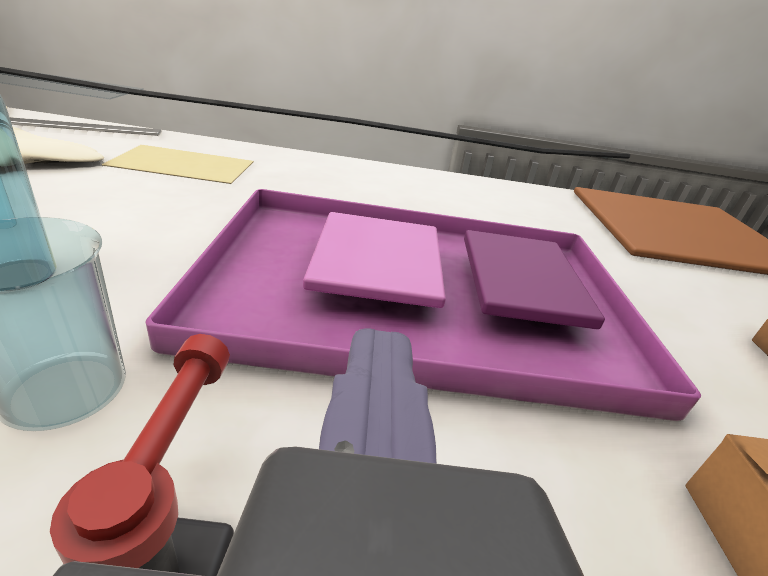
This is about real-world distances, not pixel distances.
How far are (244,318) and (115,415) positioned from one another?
0.143 metres

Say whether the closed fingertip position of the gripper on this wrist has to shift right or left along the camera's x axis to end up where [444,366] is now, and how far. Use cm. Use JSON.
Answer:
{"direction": "right", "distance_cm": 5.5}

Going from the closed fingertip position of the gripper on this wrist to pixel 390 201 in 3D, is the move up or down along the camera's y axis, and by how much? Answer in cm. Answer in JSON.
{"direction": "up", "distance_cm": 17.8}

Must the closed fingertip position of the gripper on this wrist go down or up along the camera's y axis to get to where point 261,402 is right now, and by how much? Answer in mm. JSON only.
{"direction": "down", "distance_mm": 71}

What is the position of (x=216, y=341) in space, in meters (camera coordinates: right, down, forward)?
(-0.106, 0.034, 0.275)

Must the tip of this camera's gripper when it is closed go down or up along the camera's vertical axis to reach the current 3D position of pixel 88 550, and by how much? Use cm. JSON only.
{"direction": "down", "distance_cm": 8.4}

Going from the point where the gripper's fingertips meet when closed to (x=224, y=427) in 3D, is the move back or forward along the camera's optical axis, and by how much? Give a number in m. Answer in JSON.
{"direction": "forward", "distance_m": 0.170}

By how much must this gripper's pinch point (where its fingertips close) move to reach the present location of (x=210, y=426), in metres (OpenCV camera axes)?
(-0.133, 0.083, 0.169)

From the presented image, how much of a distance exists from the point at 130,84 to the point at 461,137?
1182mm

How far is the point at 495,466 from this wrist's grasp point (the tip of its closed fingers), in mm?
226

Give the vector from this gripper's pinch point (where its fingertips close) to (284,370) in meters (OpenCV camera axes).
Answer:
(-0.089, 0.051, 0.229)

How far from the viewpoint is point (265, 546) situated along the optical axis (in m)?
0.036

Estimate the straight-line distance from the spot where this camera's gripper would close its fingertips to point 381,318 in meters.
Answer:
0.307

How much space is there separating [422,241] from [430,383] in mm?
218

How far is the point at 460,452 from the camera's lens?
0.347 metres

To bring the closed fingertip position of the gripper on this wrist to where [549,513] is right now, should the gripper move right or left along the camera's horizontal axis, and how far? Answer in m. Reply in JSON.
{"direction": "right", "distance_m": 0.018}

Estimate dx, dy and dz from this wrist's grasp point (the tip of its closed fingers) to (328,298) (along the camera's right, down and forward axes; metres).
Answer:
(-0.061, -0.012, 0.325)

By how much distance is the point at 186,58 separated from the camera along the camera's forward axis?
1.473m

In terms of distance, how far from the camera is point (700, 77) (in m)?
1.431

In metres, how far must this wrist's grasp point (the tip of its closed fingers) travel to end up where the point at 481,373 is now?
0.239
